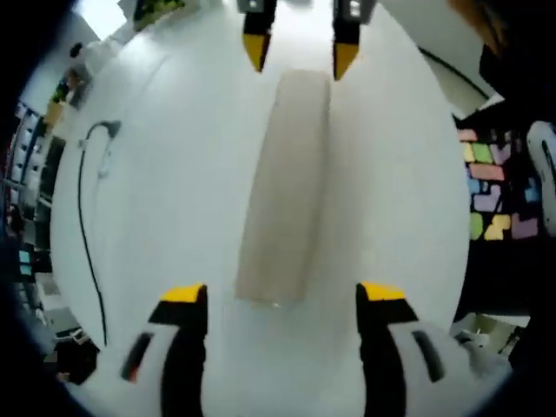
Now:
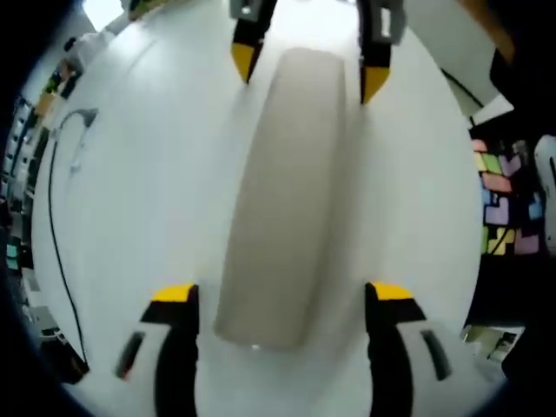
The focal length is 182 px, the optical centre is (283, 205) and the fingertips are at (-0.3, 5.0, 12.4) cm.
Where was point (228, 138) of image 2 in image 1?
[241, 143]
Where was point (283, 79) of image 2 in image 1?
[283, 96]
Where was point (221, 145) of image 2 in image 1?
[237, 149]
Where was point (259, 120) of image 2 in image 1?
[267, 126]
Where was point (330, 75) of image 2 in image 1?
[320, 91]
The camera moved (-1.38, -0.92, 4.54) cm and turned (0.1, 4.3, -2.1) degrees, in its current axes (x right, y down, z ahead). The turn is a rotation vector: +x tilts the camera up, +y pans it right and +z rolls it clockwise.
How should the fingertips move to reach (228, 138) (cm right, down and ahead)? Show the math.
Match in image 1: (241, 143)
Lens distortion: small
Corrected for the turn = (241, 143) rotated by (-0.1, -4.3, 2.1) degrees = (229, 140)
Shift in y = 140 - 138 = 2 px, too small to triangulate
Estimated depth ≈ 13.1 cm
Right of the camera ≈ -4.3 cm
Down from the camera ≈ -5.3 cm
From the fingertips = (right, down, depth) - fingertips = (-4.3, -5.3, 13.1) - (-0.3, 5.0, 12.4) = (-4.0, -10.3, 0.7) cm
Is that point where the fingertips would close? no
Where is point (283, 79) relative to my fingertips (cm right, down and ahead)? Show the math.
Match in image 1: (283, 96)
Lens distortion: too large to triangulate
Estimated depth ≈ 13.8 cm
Right of the camera ≈ 0.1 cm
Down from the camera ≈ -11.6 cm
From the fingertips = (right, down, depth) - fingertips = (0.1, -11.6, 13.8) - (-0.3, 5.0, 12.4) = (0.4, -16.6, 1.4) cm
Is that point where the fingertips would close? no
